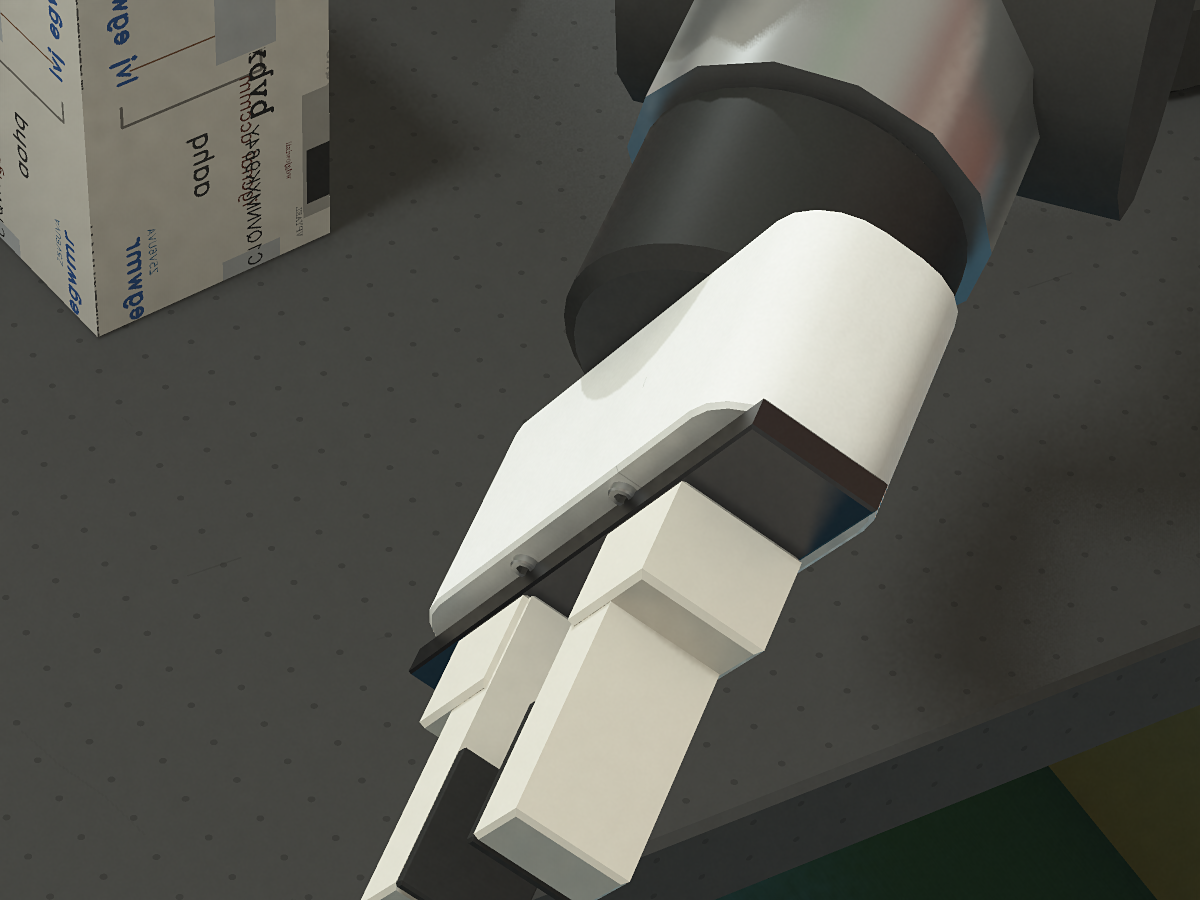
Prompt: Who's closer to the camera, pixel x=1099, y=155 or pixel x=475, y=441?
A. pixel x=475, y=441
B. pixel x=1099, y=155
Response: B. pixel x=1099, y=155

Prompt: Is pixel x=672, y=803 or is pixel x=1085, y=16 the farther one from the camera?
A. pixel x=672, y=803
B. pixel x=1085, y=16
Response: A. pixel x=672, y=803

Prompt: How far does pixel x=242, y=322 lie from the point of view of this shot?
A. 334 mm
B. 923 mm
C. 201 mm
D. 555 mm
Response: B. 923 mm

Prompt: Pixel x=93, y=193 is how far from pixel x=1085, y=16?
A. 128 mm
B. 323 mm
C. 203 mm
Response: B. 323 mm

